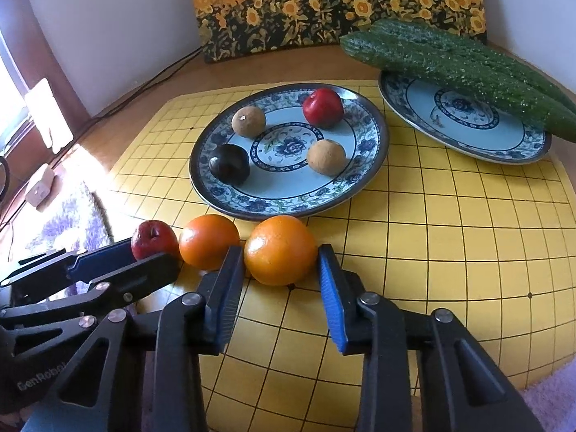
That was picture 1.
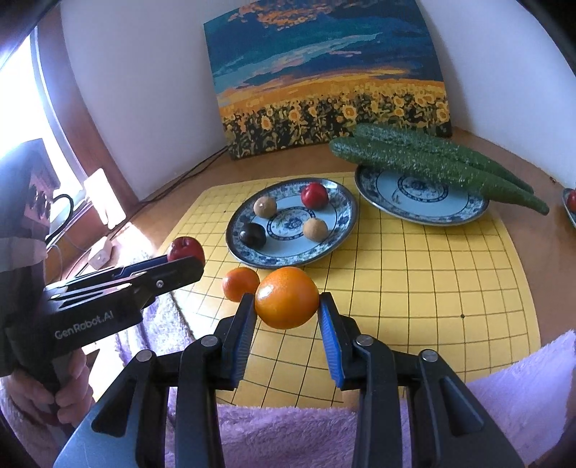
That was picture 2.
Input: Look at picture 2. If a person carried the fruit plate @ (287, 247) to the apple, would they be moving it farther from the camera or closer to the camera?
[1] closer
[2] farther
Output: [1]
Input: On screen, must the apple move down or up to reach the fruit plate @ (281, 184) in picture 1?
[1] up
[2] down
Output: [2]
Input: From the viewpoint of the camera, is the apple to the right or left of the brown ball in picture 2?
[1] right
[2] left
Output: [2]
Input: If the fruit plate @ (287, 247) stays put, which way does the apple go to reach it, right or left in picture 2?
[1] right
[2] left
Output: [1]
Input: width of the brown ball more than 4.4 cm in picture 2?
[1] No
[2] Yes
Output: [1]
